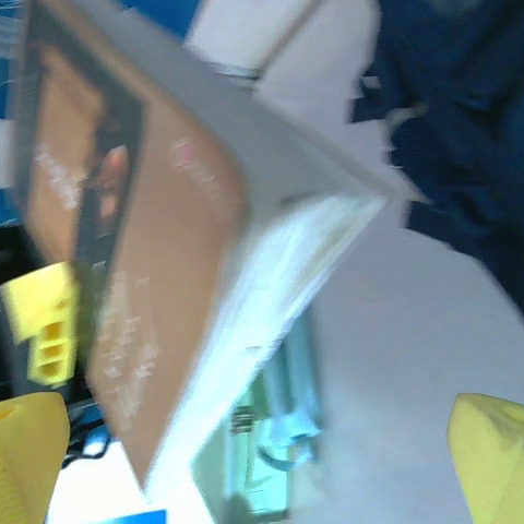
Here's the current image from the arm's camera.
[INFO] L/R offset to the brown book @ [162, 218]: Left 2.9 centimetres.
[INFO] the brown book @ [162, 218] depth from viewpoint: 13.1 centimetres.
